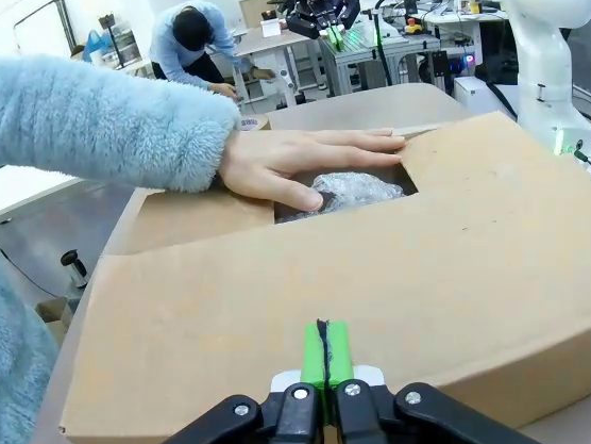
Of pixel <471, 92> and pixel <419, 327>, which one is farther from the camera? pixel <471, 92>
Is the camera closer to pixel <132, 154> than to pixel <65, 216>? Yep.
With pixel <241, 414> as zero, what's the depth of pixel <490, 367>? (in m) 0.043
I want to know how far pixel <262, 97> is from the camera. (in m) 4.227
